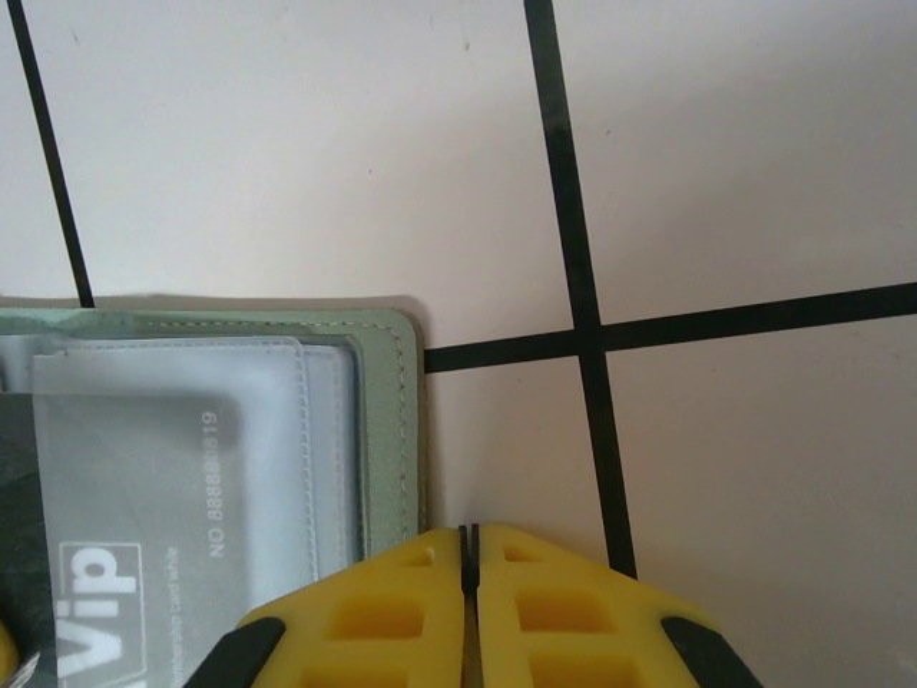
The side of the gripper that the grey card at pixel (158, 502) is on is the left.
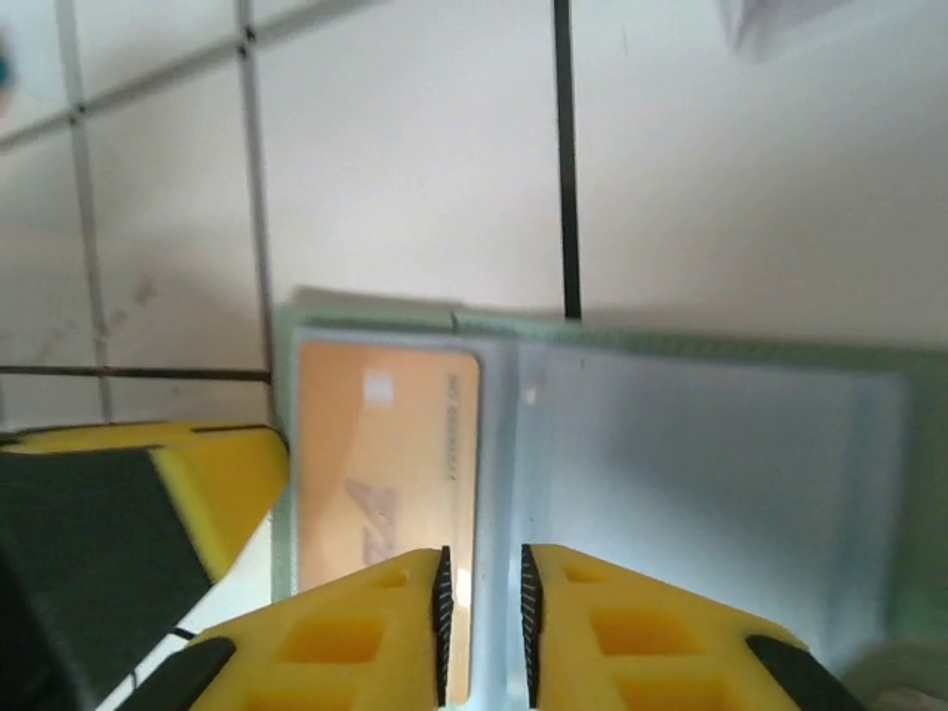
The side of the gripper that the open holder at pixel (591, 354) is on is the right.
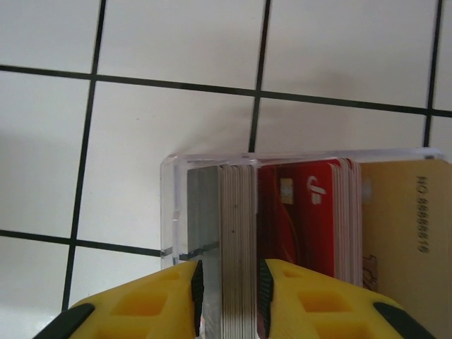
The side of the gripper that the red cards at pixel (311, 212) is on is the right.
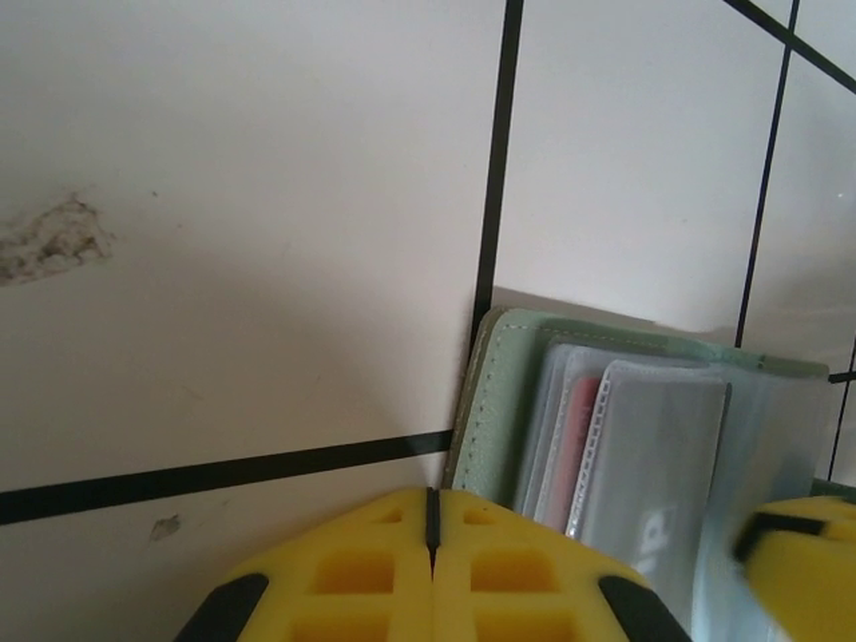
The side of the gripper that the red credit card at pixel (581, 431) is on is the right.
